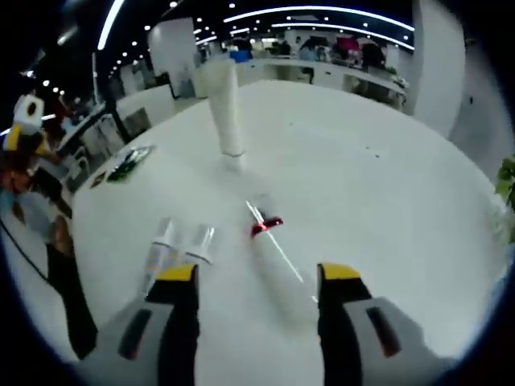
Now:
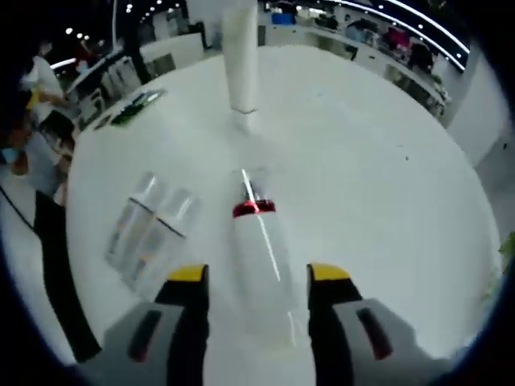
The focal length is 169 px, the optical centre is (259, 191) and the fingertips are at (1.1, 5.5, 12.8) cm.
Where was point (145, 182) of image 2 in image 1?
[163, 226]
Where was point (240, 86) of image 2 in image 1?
[228, 132]
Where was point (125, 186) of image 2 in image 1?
[142, 234]
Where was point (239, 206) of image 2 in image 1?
[253, 228]
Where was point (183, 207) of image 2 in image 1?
[205, 239]
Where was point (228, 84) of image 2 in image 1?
[218, 132]
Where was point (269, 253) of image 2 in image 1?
[286, 262]
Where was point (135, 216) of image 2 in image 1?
[163, 256]
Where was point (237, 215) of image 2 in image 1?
[253, 236]
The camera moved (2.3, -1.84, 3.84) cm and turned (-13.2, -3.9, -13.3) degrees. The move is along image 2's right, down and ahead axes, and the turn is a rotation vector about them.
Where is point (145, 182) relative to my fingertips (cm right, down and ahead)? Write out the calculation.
Same point in image 1: (163, 226)
Lens distortion: too large to triangulate
Estimated depth ≈ 18.7 cm
Right of the camera ≈ -15.1 cm
Down from the camera ≈ -1.3 cm
From the fingertips = (right, down, depth) - fingertips = (-15.1, -1.3, 18.7) - (1.1, 5.5, 12.8) = (-16.2, -6.8, 5.9) cm
Between the fingers? no
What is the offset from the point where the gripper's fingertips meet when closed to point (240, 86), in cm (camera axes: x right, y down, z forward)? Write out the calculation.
Same point in image 1: (228, 132)
Lens distortion: too large to triangulate
Estimated depth ≈ 17.3 cm
Right of the camera ≈ -2.3 cm
Down from the camera ≈ -12.6 cm
From the fingertips = (right, down, depth) - fingertips = (-2.3, -12.6, 17.3) - (1.1, 5.5, 12.8) = (-3.4, -18.1, 4.5) cm
Between the fingers? no
